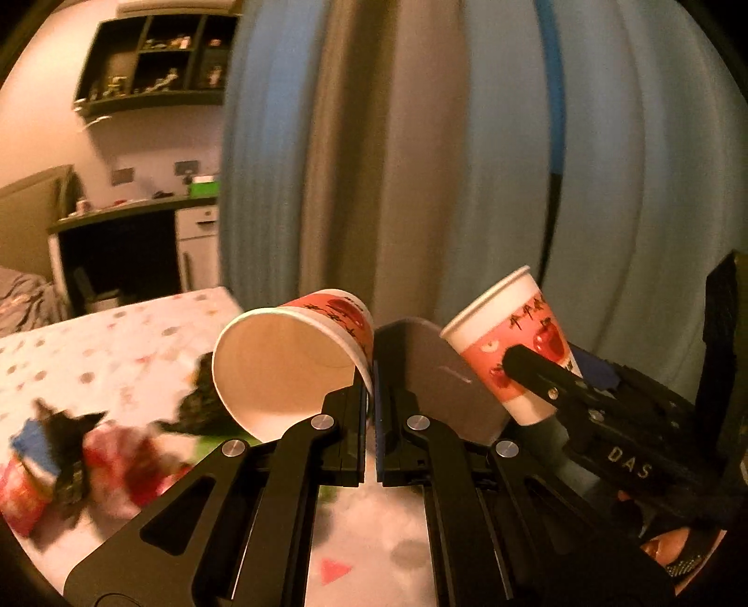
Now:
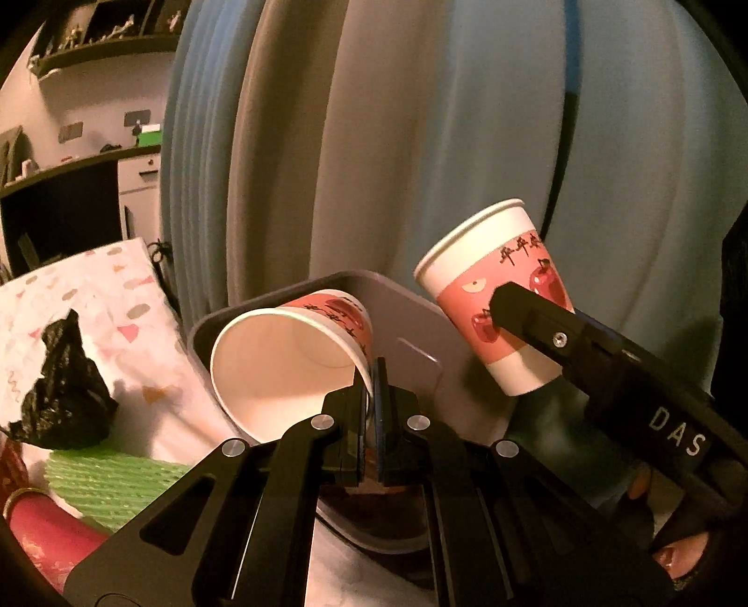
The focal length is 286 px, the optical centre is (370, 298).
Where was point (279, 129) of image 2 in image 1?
[345, 208]
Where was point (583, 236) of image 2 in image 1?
[566, 285]
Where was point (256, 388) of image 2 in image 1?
moved
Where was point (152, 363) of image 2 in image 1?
hidden
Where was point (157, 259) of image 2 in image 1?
hidden
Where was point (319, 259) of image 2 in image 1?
[380, 309]
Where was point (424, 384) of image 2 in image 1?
[462, 401]
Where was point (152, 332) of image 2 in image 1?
hidden
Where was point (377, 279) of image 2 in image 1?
[422, 323]
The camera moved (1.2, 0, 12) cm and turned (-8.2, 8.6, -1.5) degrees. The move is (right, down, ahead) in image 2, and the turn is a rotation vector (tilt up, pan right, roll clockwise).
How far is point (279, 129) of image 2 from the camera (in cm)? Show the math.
Match in image 1: (345, 208)
Lens distortion: too large to triangulate
Estimated depth ~ 30.0 cm
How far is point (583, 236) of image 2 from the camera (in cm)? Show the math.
Match in image 1: (566, 285)
Lens distortion: too large to triangulate
Estimated depth ~ 18.3 cm
